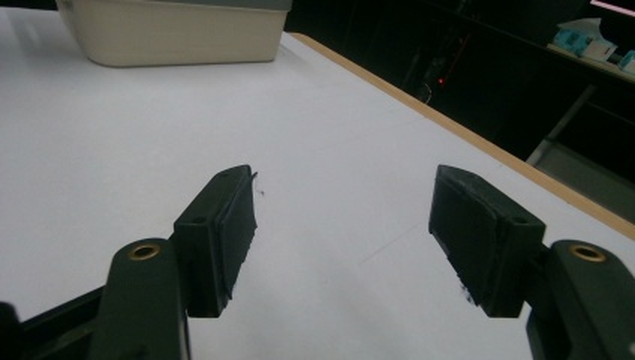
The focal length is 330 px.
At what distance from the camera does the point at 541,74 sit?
4.430 feet

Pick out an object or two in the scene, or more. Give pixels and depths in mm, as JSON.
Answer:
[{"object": "bin", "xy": [171, 30], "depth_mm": 368}]

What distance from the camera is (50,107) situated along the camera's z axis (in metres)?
0.276

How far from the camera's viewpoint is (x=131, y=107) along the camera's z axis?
0.306m

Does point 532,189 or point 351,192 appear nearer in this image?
point 351,192

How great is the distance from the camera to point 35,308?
0.153 m

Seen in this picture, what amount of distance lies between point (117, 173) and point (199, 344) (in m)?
0.144

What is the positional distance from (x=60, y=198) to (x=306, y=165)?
0.599 feet

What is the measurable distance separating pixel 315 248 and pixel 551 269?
17.0 centimetres

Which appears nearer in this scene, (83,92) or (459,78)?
(83,92)

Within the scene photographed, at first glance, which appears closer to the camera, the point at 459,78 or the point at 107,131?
the point at 107,131

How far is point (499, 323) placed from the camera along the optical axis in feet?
0.703

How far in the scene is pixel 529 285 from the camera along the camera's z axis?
0.234ft

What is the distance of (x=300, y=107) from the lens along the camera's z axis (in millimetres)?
393

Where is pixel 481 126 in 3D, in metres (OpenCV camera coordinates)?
(0.845, -0.271, 1.668)

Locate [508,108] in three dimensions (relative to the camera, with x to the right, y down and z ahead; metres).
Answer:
(0.884, -0.327, 1.496)

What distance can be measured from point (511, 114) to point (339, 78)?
1.295 meters

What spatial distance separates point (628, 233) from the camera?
0.375m
